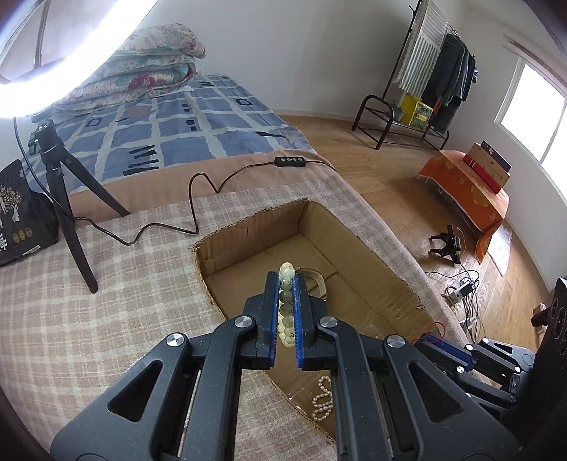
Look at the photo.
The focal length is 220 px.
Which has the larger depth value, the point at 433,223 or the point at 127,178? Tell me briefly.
The point at 433,223, by depth.

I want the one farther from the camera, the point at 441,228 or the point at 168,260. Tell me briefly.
The point at 441,228 is further away.

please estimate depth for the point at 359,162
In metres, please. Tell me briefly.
Estimated at 1.280 m.

